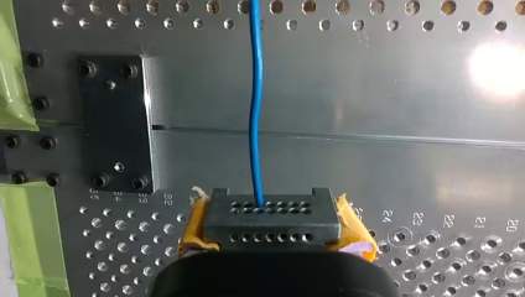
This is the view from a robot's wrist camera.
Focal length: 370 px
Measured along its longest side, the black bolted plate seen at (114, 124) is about 0.097m.
